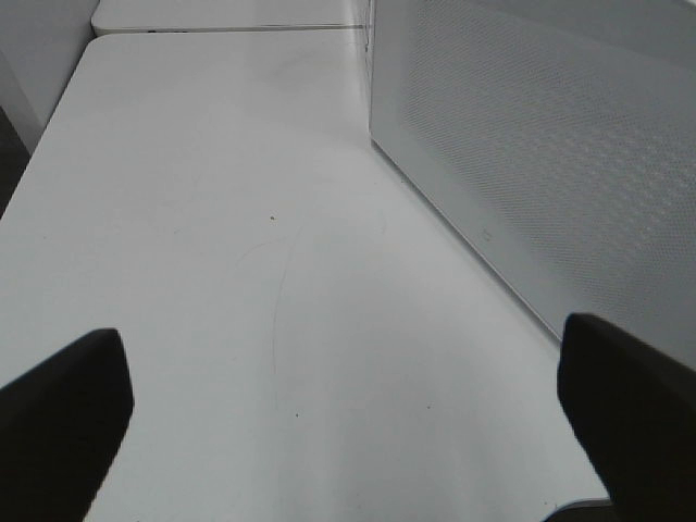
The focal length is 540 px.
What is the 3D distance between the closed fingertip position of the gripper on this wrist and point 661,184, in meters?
0.230

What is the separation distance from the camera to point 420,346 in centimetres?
40.5

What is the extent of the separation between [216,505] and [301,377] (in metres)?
0.097

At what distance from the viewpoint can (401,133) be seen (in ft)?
1.630

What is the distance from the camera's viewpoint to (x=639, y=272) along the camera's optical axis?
30.9 cm

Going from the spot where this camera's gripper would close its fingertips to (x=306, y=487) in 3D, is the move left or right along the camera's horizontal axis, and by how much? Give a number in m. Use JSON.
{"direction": "left", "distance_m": 0.025}

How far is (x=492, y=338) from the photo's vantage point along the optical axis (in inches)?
16.11

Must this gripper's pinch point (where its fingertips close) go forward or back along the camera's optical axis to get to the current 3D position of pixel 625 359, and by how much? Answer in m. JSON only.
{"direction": "back", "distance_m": 0.024}

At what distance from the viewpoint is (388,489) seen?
1.113 feet

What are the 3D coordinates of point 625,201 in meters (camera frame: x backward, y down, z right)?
(-0.300, -0.020, 0.155)

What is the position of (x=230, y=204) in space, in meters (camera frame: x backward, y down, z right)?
(-0.507, -0.030, -0.110)

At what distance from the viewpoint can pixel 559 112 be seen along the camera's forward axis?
320mm

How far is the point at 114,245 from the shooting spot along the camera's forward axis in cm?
47.6

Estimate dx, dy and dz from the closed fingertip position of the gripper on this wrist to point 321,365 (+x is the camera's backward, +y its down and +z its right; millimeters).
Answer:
(-275, 63, -18)

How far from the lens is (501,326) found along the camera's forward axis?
415mm

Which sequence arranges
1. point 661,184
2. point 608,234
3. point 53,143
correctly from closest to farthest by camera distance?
point 661,184 → point 608,234 → point 53,143

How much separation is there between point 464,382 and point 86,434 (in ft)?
1.051

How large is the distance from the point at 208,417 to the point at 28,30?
455 mm

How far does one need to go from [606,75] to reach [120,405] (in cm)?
27.5

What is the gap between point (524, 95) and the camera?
340 millimetres

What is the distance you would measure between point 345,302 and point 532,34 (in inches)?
9.22

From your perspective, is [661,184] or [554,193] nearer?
[661,184]

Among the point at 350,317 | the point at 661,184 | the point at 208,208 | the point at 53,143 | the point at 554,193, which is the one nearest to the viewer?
the point at 661,184

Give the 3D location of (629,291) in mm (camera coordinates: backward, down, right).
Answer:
(-320, 32, 167)

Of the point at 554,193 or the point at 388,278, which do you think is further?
the point at 388,278

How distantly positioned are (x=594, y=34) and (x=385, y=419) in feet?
0.874

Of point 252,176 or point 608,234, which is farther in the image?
point 252,176
